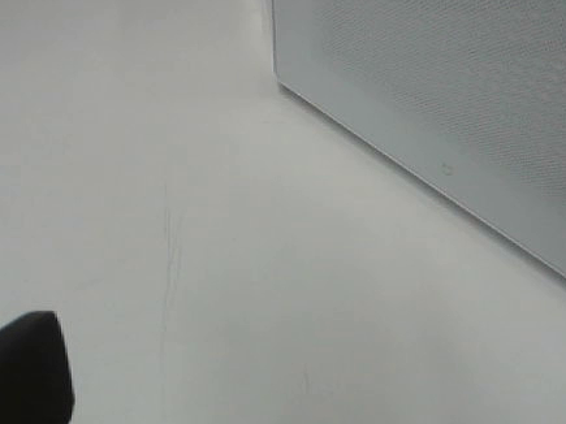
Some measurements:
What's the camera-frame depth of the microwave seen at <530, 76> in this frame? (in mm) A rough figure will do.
341 millimeters.

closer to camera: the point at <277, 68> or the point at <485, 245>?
The point at <485, 245>.

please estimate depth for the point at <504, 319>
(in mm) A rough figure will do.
408 millimeters.

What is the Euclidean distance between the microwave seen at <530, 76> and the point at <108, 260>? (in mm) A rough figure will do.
293 millimeters.

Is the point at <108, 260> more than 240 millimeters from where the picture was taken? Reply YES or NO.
YES.

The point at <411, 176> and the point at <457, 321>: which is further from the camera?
The point at <411, 176>.

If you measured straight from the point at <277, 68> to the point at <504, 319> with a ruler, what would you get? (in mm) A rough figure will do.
269 millimeters.

